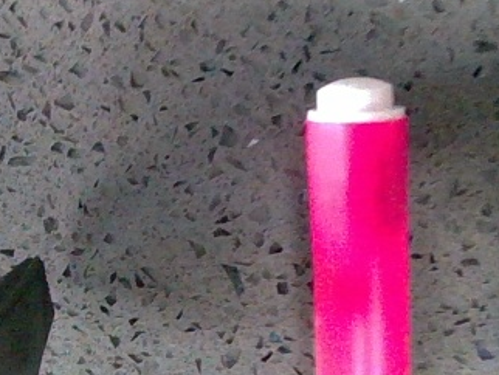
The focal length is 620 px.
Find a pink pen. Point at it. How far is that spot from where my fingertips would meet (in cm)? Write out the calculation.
Where the fingertips would meet: pixel (289, 279), depth ≈ 10.0 cm
Pink pen: pixel (360, 287), depth ≈ 9.2 cm
Forward = object depth − fingertip depth = 9.2 − 10.0 = -0.8 cm
Right of the fingertips ≈ 1.0 cm
Down from the fingertips ≈ -0.1 cm
Total distance = √(forward² + right² + down²) = √((-0.8)² + 1.0² + (-0.1)²) = 1.3 cm
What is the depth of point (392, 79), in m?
0.100
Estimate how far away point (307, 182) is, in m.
0.103
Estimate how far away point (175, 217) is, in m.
0.105
